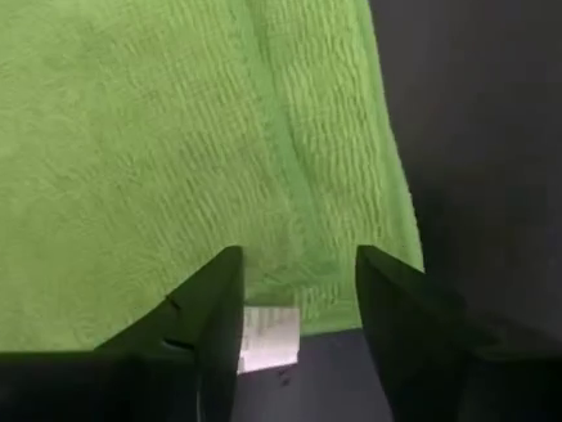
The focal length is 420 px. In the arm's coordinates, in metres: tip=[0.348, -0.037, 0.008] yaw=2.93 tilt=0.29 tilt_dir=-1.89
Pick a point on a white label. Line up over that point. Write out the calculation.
White label: pixel (268, 333)
Spot straight below the gripper: (293, 255)
Offset right in the picture ≈ -0.007 m
Offset up in the picture ≈ -0.023 m
Picture right, in the arm's axes = (cos(yaw), sin(yaw)) = (cos(2.93), sin(2.93)) = (-0.978, 0.210)
Picture up, in the arm's axes = (-sin(yaw), cos(yaw)) = (-0.210, -0.978)
Move = offset right * picture right + offset up * picture up = -0.007 * (-0.978, 0.210) + (-0.023) * (-0.210, -0.978) = (0.012, 0.021) m
New position = tip + move = (0.348, -0.037) + (0.012, 0.021) = (0.360, -0.016) m
Distance to move = sqrt(0.012^2 + 0.021^2) = 0.024 m
Lined up already (within 0.02 m)? 0.024 >= 0.02, so no
